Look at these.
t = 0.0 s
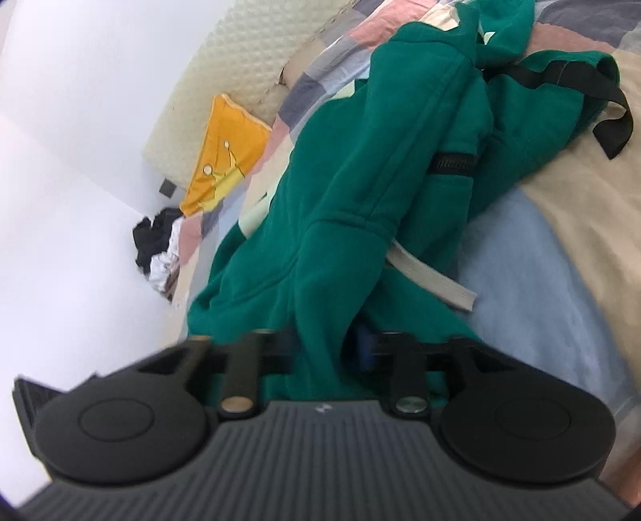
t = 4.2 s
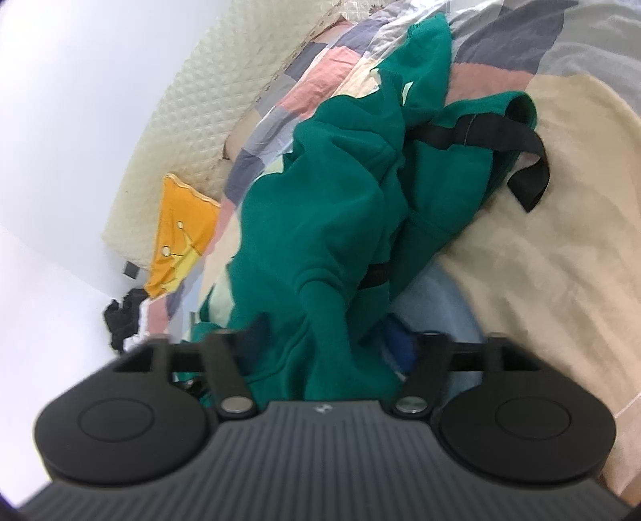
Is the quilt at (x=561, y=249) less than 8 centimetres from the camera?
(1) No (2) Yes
(1) No
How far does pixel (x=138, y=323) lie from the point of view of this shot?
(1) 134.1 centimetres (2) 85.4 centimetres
(1) 134.1 centimetres
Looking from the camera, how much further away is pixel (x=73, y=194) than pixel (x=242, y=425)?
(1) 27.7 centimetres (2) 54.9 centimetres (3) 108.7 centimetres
(3) 108.7 centimetres
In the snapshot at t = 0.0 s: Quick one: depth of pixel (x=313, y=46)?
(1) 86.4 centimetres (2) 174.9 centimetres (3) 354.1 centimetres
(1) 86.4 centimetres
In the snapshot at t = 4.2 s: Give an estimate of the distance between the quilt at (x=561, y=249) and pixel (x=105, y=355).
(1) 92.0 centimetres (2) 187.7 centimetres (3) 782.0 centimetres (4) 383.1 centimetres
(2) 187.7 centimetres
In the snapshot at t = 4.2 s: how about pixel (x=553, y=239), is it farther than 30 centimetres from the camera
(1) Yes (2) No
(2) No
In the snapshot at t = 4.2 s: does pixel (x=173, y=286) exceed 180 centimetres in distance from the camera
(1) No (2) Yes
(1) No
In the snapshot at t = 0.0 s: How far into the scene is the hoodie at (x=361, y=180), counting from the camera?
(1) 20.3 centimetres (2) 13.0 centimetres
(2) 13.0 centimetres
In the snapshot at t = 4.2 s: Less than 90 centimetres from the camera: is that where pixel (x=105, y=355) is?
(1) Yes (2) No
(2) No
